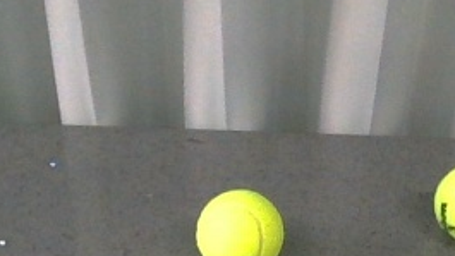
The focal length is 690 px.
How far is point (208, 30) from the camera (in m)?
0.684
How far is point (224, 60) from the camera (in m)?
0.696
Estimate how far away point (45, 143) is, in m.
0.706
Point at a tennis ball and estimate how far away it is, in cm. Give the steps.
Pixel: (239, 229)
Opposite edges: (196, 233), (282, 233)
Size in pixels = 282 - 196 = 86 px
Actual size: about 6.5 cm
Depth = focal length * actual size / size in pixels = 690 * 6.5 / 86 = 52.2 cm
